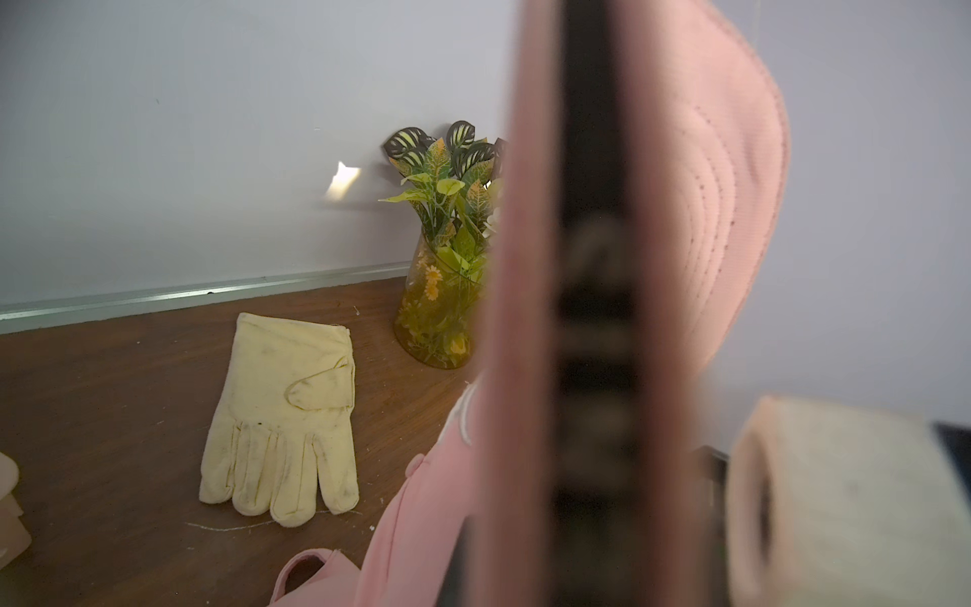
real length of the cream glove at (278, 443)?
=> 8.9 inches.
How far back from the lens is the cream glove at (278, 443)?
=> 13.5 inches.
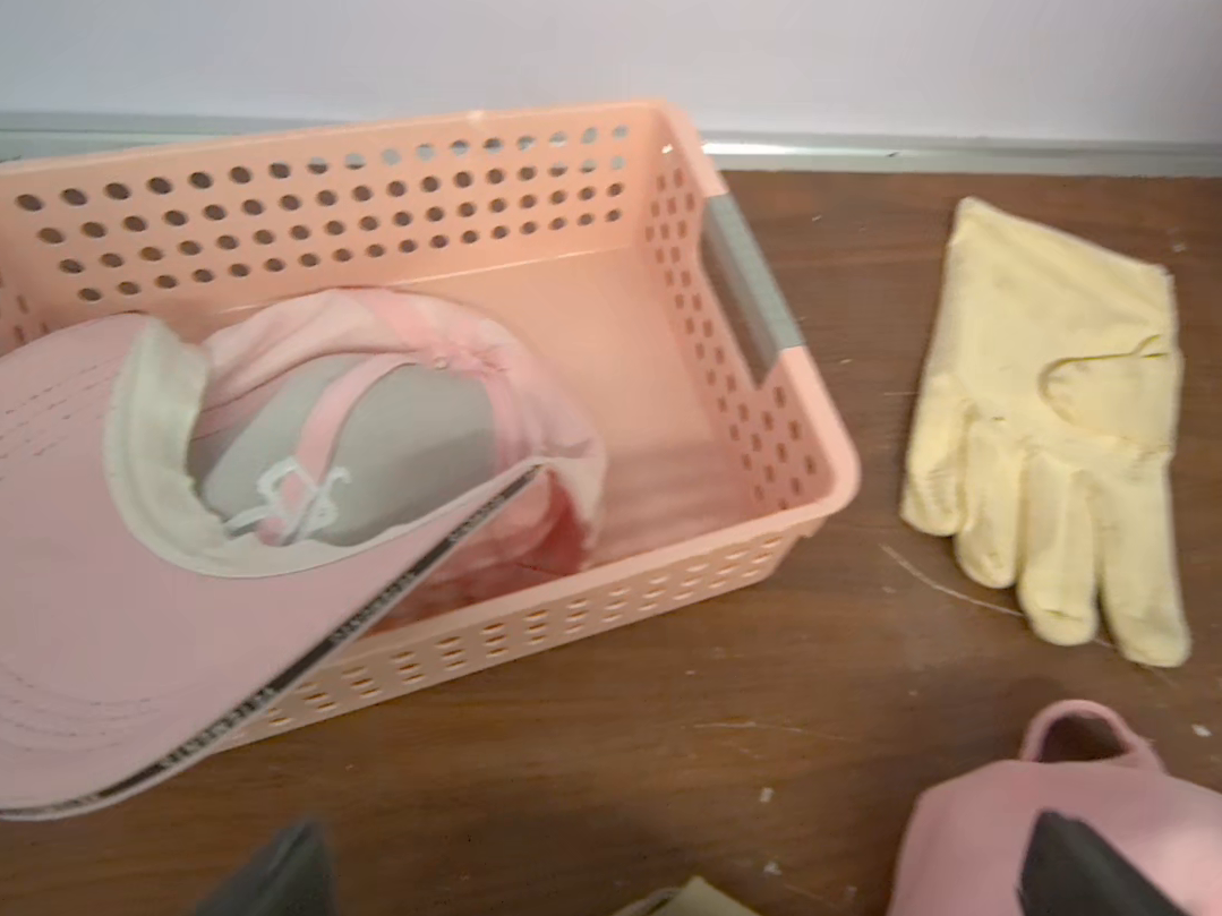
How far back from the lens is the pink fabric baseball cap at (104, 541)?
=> 9.0 inches.
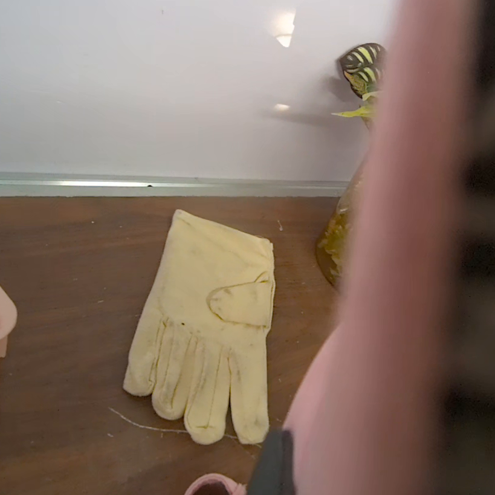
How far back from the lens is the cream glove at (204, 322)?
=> 16.3 inches.
